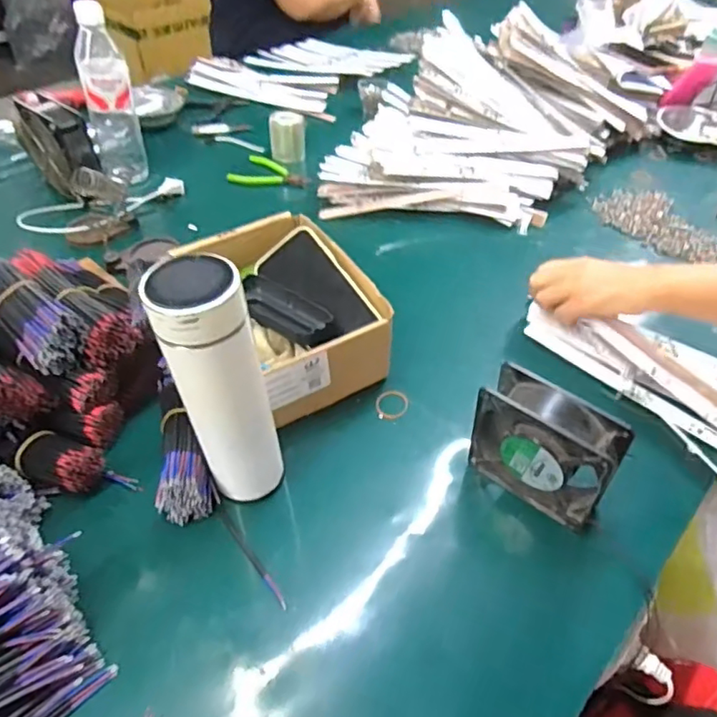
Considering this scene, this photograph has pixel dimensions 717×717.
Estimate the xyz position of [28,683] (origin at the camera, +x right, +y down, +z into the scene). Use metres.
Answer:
(-0.230, 0.228, 0.399)

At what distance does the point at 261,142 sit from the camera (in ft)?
3.463

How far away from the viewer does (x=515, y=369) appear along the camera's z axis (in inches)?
18.81

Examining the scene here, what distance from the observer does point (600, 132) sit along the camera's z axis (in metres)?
0.999

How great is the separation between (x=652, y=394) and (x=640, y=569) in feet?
0.663

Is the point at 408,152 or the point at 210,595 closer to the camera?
the point at 210,595

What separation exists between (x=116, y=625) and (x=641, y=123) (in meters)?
1.077

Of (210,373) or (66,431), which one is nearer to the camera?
(210,373)

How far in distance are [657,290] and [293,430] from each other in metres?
0.397

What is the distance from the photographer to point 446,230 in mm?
854

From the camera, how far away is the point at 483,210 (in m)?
0.848

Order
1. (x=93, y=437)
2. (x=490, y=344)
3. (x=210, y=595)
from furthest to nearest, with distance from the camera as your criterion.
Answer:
(x=490, y=344) > (x=93, y=437) > (x=210, y=595)

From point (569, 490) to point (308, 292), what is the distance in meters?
0.330

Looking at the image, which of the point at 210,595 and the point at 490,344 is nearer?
the point at 210,595

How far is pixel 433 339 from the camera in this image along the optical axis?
0.665 m

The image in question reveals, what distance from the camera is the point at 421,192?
0.858 metres

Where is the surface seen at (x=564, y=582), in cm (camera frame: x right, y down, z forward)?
(17.5, 19.1, 46.4)

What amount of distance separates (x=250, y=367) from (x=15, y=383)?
8.84 inches

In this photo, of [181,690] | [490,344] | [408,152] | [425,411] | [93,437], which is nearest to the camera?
[181,690]

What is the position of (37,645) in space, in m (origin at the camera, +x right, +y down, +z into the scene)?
(-0.228, 0.206, 0.409)

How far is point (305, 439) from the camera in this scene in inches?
22.29

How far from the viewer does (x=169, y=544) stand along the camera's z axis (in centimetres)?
48.9

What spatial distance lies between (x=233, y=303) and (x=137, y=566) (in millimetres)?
248
